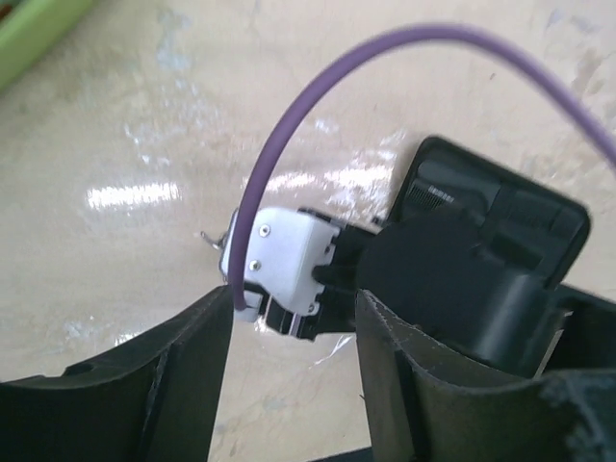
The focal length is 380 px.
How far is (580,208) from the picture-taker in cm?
41.3

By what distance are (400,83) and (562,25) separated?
0.714 ft

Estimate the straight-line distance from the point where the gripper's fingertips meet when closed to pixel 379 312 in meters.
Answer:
0.044

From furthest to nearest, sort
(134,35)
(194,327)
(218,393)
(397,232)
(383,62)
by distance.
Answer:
(383,62) > (134,35) > (397,232) > (218,393) > (194,327)

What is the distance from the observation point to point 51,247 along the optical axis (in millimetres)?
336

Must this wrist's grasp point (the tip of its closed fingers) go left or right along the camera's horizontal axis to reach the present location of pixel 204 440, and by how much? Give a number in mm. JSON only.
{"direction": "left", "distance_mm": 24}

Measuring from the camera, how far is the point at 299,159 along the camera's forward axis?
1.240ft

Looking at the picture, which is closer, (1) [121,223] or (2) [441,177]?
(1) [121,223]

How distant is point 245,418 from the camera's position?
14.81 inches

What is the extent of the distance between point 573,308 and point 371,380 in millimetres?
136

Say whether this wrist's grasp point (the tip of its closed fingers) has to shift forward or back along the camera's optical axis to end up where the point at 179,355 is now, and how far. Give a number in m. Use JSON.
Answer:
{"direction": "back", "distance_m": 0.061}

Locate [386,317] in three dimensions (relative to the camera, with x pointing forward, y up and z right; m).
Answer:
(0.110, -0.024, 0.021)

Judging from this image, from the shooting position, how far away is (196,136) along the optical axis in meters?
0.358

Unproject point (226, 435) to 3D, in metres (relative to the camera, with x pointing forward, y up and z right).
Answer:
(0.373, -0.202, -0.088)

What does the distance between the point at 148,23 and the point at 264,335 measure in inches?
12.47

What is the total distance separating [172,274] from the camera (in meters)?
0.358

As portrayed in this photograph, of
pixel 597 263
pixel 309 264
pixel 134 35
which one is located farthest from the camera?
pixel 597 263

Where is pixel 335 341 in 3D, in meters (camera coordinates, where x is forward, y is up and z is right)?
(0.392, -0.112, 0.022)

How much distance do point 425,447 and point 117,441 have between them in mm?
50

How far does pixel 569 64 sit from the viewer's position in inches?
17.18

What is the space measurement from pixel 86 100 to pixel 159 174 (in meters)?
0.091

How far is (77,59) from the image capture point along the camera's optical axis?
0.335 metres

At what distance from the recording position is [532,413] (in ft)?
0.122

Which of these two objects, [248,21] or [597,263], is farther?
[597,263]

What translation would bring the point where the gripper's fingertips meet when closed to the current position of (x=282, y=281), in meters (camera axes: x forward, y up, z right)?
(0.066, -0.003, -0.010)

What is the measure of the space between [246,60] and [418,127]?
19.0 centimetres

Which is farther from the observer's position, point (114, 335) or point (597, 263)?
point (597, 263)
